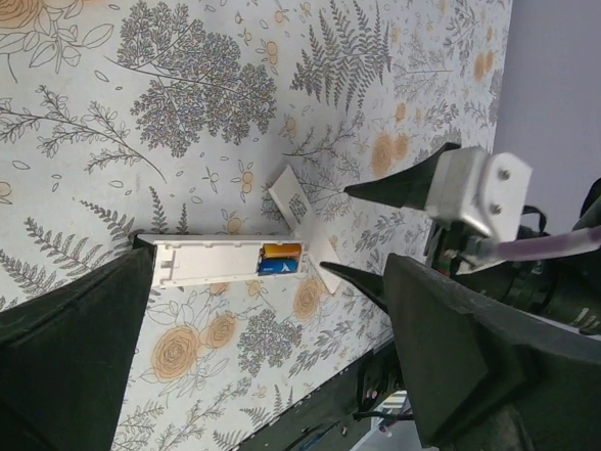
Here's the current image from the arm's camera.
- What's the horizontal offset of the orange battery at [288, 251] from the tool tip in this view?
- Right: 0.5 inches.
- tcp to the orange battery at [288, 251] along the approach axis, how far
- 4.5 inches.
